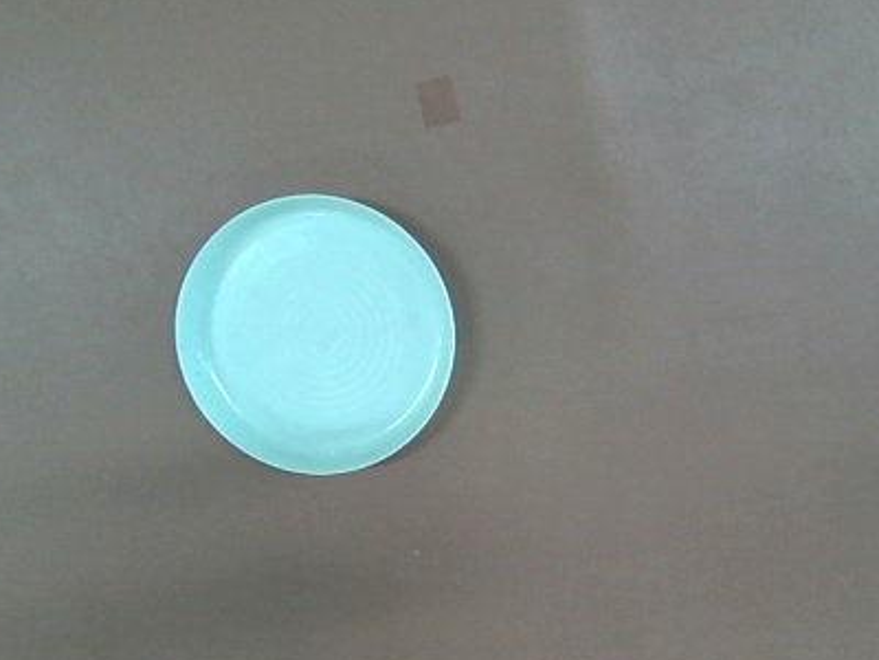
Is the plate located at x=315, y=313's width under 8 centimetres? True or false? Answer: false
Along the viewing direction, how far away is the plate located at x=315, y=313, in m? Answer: about 0.571 metres
